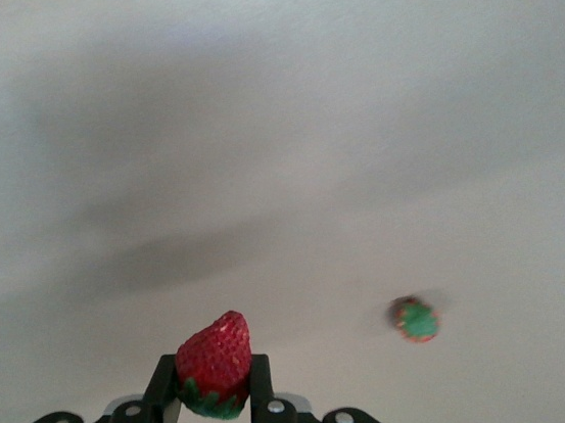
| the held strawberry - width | 1.1 in |
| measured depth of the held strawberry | 5.7 in |
